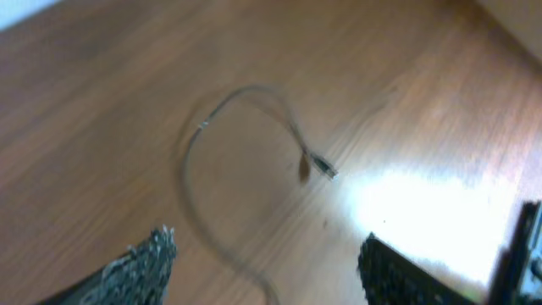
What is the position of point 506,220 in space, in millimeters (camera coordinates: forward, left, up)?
(467, -404, -116)

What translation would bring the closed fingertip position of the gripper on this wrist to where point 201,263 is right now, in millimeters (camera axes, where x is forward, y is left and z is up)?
(217, 78, -93)

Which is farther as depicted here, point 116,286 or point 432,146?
point 432,146

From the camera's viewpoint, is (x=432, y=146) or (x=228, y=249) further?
(x=432, y=146)

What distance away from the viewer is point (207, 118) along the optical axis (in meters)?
0.360

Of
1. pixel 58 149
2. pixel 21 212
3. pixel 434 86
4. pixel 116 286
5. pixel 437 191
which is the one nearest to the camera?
pixel 116 286

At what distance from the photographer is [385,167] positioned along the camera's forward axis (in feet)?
1.386

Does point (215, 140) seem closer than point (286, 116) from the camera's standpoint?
Yes

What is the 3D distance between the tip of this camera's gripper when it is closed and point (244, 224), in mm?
250

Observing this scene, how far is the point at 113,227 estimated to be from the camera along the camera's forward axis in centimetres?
29.6

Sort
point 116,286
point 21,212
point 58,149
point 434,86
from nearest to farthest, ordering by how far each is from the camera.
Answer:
point 116,286 < point 21,212 < point 58,149 < point 434,86

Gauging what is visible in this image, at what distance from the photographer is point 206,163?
0.343m

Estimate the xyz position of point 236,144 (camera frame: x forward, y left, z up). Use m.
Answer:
(0.362, 0.046, 0.011)

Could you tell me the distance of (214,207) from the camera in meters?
0.333

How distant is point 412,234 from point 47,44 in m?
0.545

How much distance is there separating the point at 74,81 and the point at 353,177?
381mm

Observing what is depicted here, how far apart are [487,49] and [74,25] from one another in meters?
0.753

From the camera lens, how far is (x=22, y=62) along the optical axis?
0.313 m

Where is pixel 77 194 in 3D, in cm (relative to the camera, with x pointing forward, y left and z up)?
(29.4, 21.0, -4.5)

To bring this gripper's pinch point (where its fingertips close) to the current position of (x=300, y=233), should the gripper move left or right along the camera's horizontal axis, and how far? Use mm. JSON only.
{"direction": "right", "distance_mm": 38}

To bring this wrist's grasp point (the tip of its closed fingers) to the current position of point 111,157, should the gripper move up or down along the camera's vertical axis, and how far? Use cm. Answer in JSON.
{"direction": "up", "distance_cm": 2.9}

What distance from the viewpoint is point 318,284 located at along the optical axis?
0.345 meters

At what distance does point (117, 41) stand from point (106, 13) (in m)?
0.044

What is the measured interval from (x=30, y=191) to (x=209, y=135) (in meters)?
0.195

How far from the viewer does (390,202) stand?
40.8 cm

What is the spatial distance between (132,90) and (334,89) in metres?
0.289

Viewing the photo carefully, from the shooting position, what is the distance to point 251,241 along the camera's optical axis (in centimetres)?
33.5
